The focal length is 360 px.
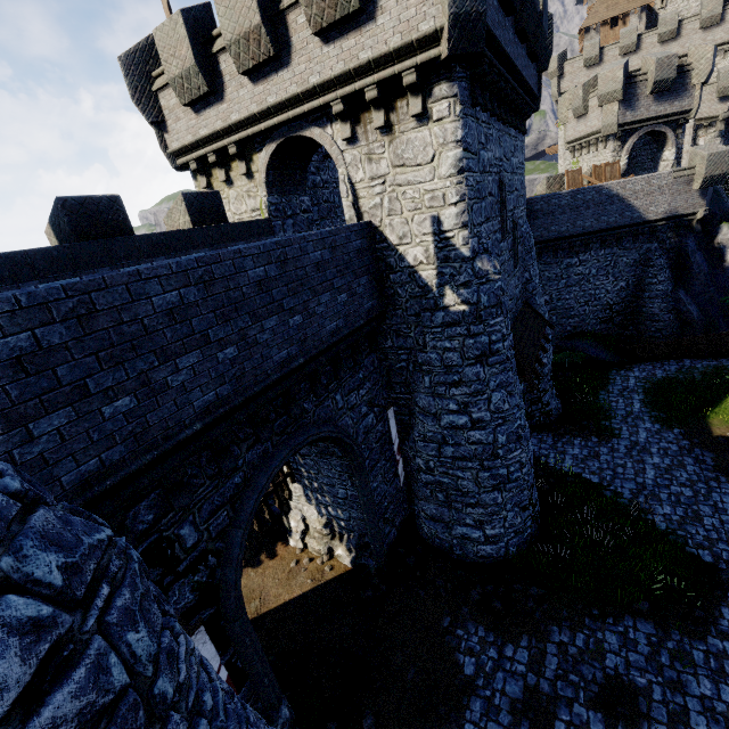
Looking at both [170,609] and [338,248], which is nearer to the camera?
[170,609]

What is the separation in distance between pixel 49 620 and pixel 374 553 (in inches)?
448

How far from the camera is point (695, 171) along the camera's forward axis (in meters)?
21.1

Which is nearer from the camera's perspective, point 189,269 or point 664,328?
point 189,269

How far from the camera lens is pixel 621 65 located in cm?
2234

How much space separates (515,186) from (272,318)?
12.0m

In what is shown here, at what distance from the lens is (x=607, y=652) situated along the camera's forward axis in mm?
9133

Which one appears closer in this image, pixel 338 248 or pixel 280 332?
pixel 280 332

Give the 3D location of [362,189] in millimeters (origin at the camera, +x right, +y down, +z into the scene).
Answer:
(-48, -4891, 10195)

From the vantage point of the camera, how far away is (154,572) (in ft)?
19.4

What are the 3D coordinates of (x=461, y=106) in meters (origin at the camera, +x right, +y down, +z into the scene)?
(2.26, -5.98, 8.45)

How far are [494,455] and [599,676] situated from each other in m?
5.51

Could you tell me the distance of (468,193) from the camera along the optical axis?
912 centimetres

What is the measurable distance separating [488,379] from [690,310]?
21.2 m

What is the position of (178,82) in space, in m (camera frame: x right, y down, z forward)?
(-5.44, -8.23, 10.64)

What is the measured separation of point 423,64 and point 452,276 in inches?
187

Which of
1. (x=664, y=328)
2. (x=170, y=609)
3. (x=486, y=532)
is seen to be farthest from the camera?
(x=664, y=328)

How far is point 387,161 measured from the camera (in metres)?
9.55

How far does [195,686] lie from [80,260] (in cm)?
795

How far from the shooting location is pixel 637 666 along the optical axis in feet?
28.7

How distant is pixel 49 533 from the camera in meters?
2.46

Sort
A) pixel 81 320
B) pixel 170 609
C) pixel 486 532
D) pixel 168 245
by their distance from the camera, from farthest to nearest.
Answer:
pixel 486 532, pixel 168 245, pixel 81 320, pixel 170 609

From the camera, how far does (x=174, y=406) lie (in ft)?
18.4
